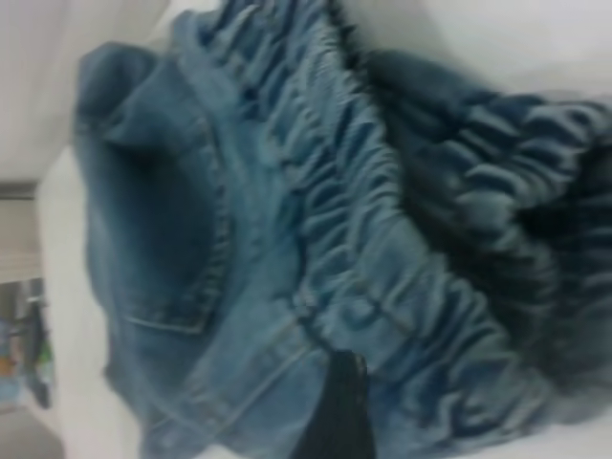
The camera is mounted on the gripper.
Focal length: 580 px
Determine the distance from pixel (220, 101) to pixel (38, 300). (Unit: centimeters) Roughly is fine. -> 182 cm
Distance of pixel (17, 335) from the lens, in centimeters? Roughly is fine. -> 247 cm
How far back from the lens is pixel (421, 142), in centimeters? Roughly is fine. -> 17 cm
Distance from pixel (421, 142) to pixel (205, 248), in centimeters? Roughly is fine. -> 15 cm
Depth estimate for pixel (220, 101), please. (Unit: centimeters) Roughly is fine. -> 22 cm
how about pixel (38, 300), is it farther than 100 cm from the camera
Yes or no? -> yes
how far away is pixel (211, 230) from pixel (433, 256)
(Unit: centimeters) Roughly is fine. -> 18 cm
